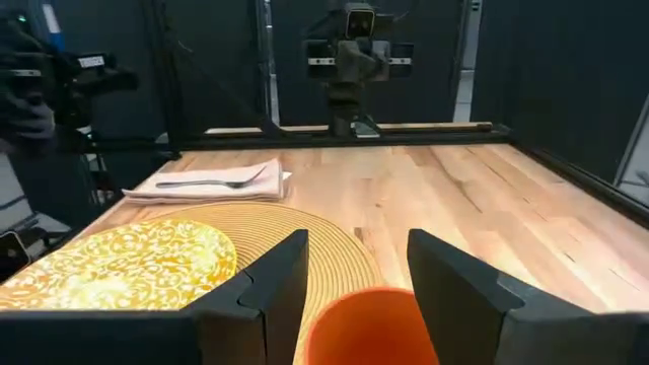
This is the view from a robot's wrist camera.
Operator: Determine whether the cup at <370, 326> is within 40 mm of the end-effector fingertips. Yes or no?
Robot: No.
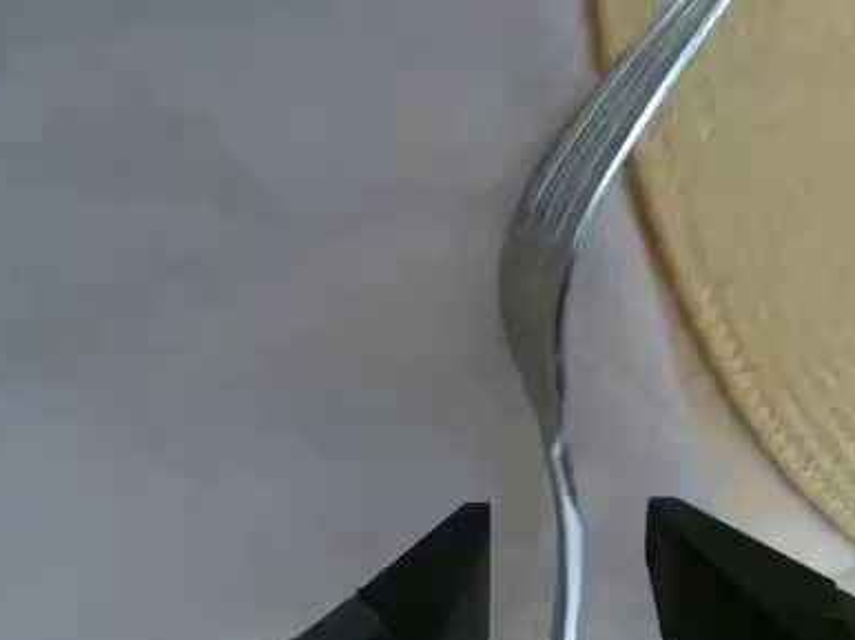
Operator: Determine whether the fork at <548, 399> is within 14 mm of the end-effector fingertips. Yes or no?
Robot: No.
